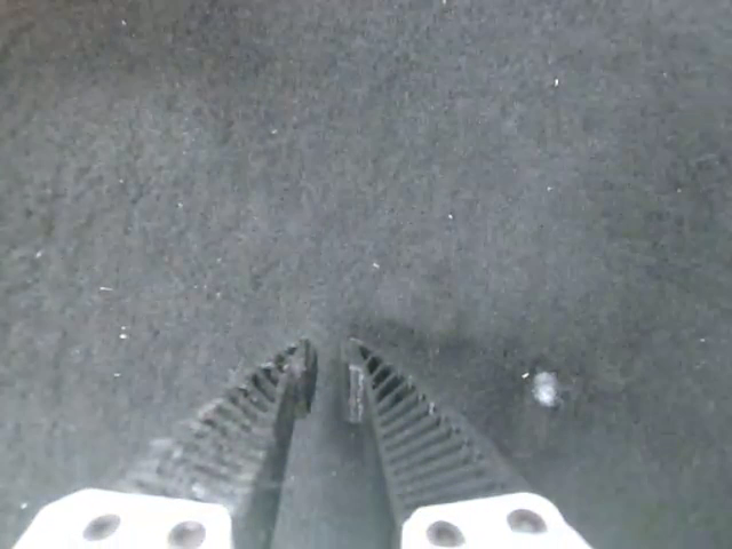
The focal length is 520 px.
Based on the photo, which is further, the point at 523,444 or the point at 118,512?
the point at 523,444

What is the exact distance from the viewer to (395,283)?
0.139 m

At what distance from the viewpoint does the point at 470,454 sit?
0.093 m

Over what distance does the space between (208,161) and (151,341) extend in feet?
0.164

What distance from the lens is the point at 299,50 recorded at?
0.142 metres

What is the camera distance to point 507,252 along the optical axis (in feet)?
0.456

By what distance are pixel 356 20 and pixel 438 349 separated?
0.301 ft

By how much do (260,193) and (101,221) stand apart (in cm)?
4.3

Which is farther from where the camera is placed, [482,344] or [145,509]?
[482,344]

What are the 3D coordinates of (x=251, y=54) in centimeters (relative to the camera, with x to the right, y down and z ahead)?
(-2.9, -5.9, 14.1)

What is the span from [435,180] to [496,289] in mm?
34

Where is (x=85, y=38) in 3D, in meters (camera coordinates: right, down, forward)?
(-0.074, -0.063, 0.141)

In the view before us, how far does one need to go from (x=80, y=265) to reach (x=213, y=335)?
0.131 feet

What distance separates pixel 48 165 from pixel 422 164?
3.97 inches

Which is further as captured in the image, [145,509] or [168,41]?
[168,41]

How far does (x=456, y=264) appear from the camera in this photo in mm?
139

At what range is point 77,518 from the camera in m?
0.076

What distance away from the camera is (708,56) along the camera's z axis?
14.7cm

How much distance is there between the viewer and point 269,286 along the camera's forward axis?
0.455 ft

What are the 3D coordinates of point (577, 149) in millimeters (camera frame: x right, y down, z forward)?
(59, -33, 140)

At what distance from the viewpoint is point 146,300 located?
0.137 m
